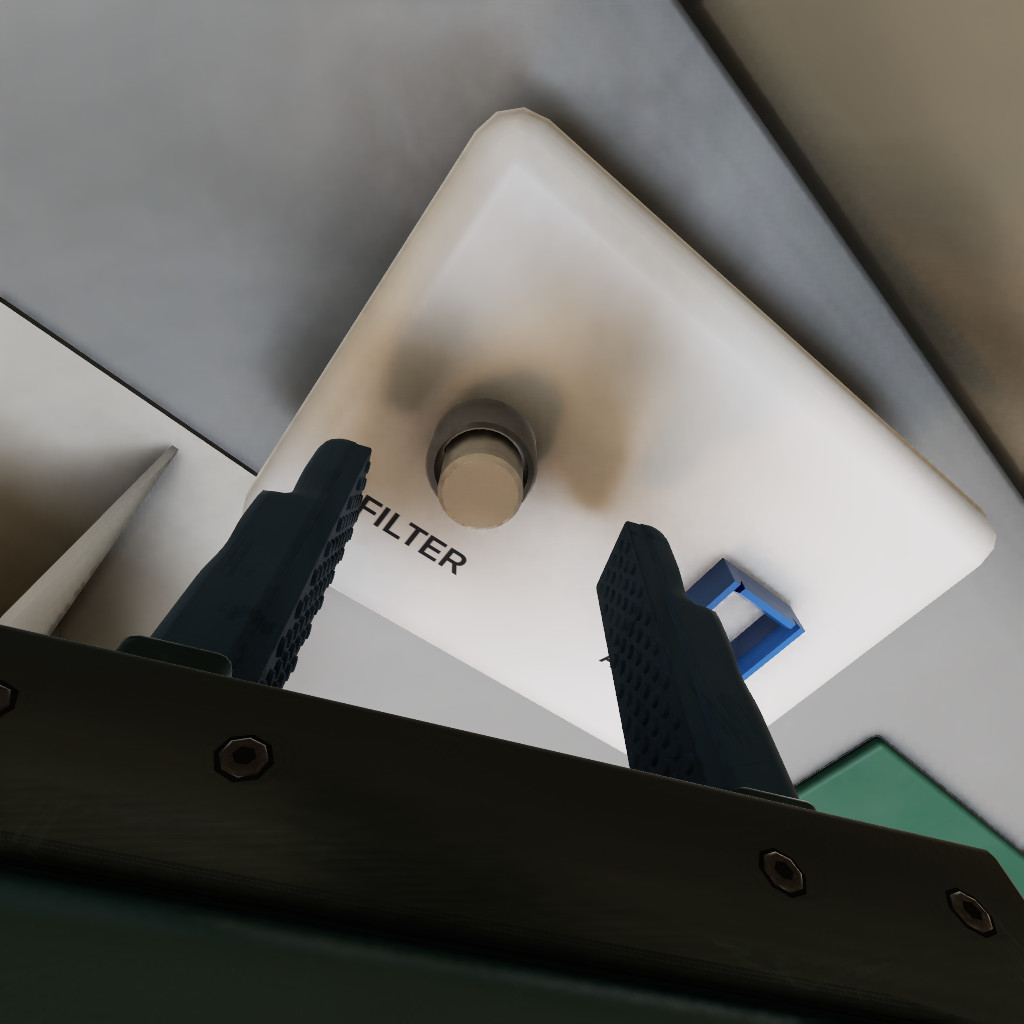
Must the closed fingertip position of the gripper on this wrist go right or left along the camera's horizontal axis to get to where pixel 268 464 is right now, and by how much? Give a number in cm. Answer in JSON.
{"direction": "left", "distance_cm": 6.4}

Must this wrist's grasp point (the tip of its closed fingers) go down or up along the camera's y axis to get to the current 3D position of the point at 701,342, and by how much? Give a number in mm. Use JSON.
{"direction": "up", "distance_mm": 44}

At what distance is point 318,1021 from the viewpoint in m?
0.04

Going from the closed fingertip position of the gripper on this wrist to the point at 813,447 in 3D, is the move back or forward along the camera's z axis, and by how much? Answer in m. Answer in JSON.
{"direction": "forward", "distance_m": 0.022}

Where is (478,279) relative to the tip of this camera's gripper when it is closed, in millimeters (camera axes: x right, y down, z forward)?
(-3, -57, 2)

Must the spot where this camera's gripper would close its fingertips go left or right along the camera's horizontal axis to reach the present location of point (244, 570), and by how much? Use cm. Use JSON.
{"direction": "left", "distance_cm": 3.3}

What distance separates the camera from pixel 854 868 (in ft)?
0.21

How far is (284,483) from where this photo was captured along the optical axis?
0.597ft

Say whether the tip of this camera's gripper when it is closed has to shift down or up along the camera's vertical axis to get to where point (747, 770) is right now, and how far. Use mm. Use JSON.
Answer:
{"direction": "down", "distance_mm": 34}

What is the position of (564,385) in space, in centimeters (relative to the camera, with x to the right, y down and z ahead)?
(1.3, -3.2, 16.7)

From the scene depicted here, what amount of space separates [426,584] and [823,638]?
4.90 inches

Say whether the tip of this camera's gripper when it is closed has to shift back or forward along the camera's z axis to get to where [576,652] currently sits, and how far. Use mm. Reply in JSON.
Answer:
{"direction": "forward", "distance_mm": 57}

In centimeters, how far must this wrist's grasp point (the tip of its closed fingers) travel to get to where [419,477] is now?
3.6

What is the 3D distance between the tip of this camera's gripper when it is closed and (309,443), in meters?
0.06

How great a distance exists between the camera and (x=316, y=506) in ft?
0.38

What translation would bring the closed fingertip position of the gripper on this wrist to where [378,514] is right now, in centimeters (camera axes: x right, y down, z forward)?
(-3.2, -0.1, 3.3)

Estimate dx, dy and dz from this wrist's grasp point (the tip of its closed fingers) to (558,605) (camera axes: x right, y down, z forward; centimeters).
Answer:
(1.9, 2.6, 4.8)

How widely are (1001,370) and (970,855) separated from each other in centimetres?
19.6

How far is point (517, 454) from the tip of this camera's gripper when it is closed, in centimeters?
1.9

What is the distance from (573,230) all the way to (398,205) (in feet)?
0.34
